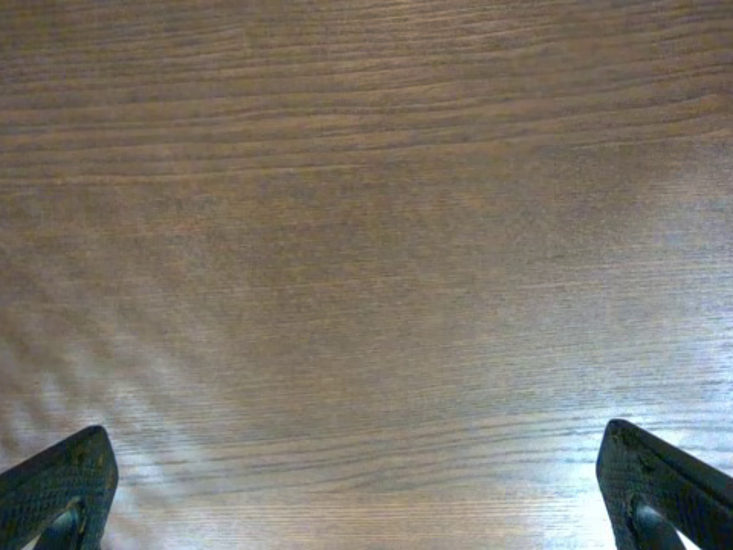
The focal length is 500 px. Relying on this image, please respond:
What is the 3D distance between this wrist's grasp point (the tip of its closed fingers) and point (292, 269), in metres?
0.147

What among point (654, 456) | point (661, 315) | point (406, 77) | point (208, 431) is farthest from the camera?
point (208, 431)

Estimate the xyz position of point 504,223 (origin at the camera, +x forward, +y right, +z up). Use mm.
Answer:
(225, 62, 23)

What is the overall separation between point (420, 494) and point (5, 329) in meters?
0.232

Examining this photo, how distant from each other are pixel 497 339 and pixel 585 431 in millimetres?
68

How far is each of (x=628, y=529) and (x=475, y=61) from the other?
18.1 cm

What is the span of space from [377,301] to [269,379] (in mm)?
69

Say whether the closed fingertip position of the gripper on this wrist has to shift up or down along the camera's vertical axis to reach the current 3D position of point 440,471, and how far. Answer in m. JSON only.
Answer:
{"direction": "down", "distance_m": 0.069}

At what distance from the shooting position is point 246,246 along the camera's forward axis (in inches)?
9.14

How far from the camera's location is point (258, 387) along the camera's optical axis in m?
0.251

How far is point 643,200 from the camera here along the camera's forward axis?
220 mm

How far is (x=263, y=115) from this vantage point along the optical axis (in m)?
0.217

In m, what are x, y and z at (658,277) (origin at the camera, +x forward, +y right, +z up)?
(0.228, 0.134, -0.001)

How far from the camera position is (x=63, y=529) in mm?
82

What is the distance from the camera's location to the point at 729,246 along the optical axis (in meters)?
0.223

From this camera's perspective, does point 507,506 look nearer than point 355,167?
No

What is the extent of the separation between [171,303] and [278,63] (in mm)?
123

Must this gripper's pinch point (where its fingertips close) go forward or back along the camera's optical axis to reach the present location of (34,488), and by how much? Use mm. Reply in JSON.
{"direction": "back", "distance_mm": 23}

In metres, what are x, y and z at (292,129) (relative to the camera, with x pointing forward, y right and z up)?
(0.218, -0.033, 0.064)

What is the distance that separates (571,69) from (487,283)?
9.8 centimetres

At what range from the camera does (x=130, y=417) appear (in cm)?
25.9

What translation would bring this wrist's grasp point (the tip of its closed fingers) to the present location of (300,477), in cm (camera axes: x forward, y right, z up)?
(16.9, -3.3, -7.4)

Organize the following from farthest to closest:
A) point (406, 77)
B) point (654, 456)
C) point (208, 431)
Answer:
point (208, 431)
point (406, 77)
point (654, 456)

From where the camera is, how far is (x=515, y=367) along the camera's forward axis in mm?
242

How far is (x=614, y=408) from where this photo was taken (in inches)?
9.68

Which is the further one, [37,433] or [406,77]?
[37,433]

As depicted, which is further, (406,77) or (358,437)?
(358,437)
